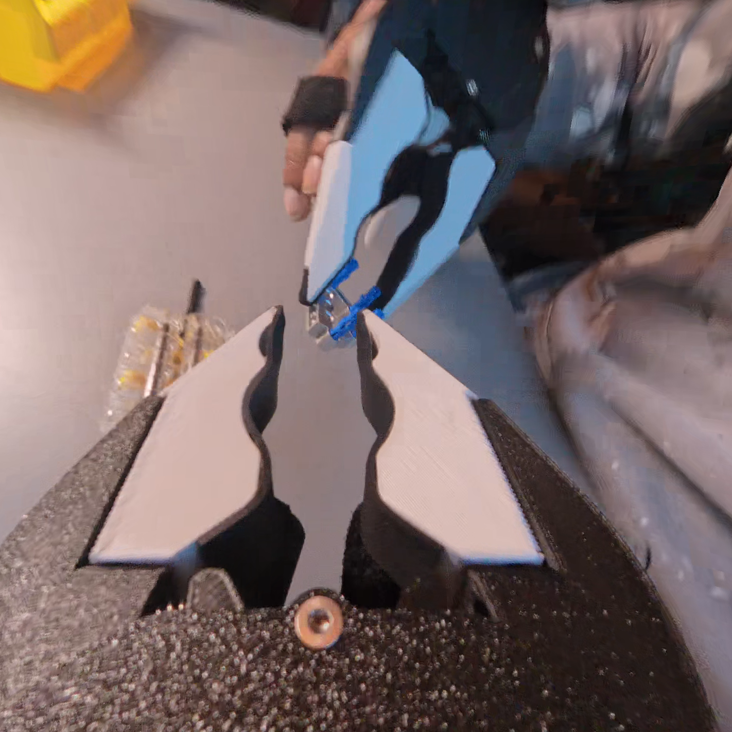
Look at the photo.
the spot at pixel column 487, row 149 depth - 19.8 centimetres
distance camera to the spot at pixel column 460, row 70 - 17.3 centimetres
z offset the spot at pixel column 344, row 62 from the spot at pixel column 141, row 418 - 10.6 centimetres
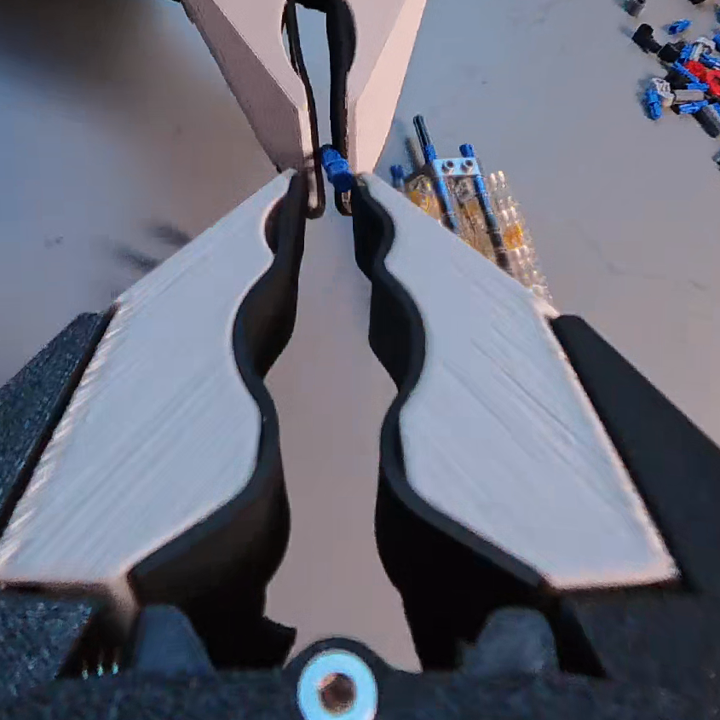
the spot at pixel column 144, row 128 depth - 26.0 centimetres
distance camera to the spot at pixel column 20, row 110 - 25.1 centimetres
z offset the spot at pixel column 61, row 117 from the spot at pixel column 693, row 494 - 17.8 centimetres
